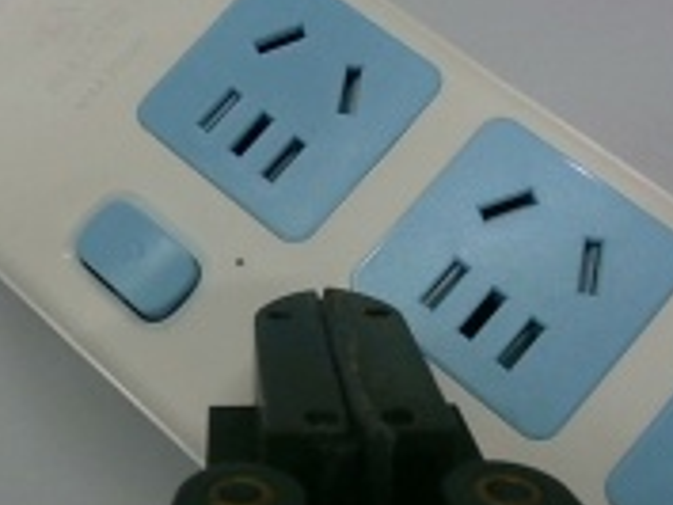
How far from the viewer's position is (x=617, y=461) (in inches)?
4.22

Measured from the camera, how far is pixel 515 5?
0.161m

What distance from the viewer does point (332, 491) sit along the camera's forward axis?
0.249 feet

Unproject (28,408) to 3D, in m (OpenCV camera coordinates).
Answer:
(-0.055, 0.028, 0.141)

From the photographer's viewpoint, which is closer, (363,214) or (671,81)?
(363,214)

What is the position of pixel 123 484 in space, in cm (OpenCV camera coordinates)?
(-3.7, 4.0, 13.7)

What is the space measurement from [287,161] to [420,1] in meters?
0.058

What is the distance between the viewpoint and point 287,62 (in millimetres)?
126

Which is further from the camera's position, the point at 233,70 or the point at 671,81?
the point at 671,81

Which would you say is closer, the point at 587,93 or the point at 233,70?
the point at 233,70

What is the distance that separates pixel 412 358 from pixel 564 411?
3.3cm

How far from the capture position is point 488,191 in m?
0.118

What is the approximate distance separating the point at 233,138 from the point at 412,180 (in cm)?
2.7

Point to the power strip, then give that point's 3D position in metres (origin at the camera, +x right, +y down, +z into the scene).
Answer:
(477, 256), at (0.019, 0.001, 0.116)

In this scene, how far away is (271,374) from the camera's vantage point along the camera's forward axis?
0.084m

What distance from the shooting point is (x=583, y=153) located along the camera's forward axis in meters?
0.120

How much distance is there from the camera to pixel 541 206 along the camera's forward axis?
0.385 ft
